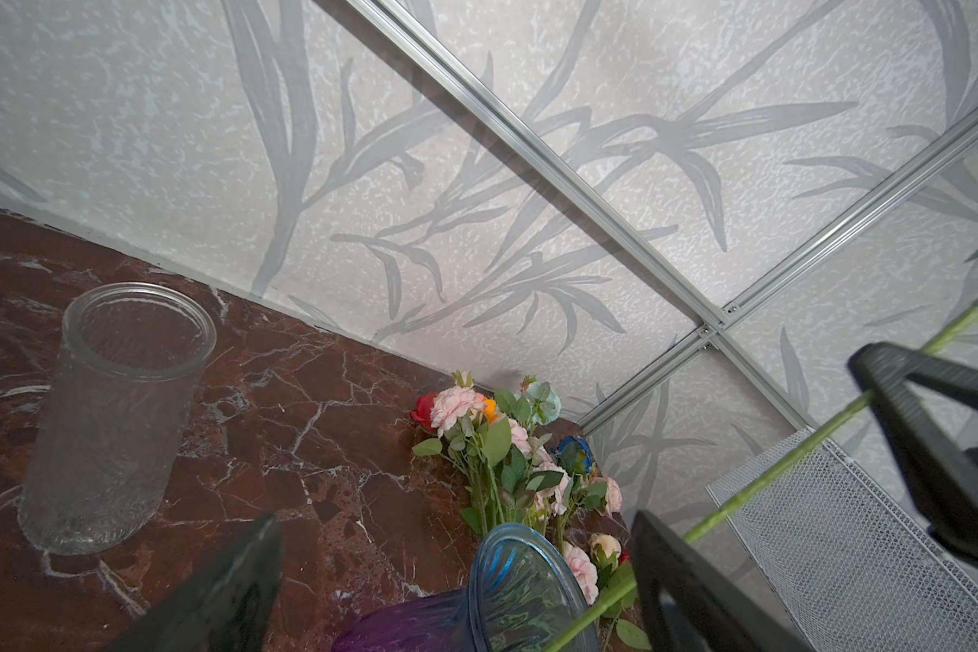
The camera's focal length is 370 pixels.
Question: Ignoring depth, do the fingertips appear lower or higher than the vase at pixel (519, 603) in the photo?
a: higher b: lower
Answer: a

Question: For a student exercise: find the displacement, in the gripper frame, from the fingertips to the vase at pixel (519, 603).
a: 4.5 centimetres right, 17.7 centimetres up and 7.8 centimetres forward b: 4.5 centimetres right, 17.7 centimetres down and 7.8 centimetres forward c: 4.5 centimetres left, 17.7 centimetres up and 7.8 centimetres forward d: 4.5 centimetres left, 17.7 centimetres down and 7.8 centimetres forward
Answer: b

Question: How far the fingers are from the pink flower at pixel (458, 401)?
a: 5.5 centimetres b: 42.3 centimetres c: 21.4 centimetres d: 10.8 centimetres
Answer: b

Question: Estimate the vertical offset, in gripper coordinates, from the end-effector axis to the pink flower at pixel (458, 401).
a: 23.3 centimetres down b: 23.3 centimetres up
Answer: a

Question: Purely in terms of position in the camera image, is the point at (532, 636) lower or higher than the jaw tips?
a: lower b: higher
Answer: a

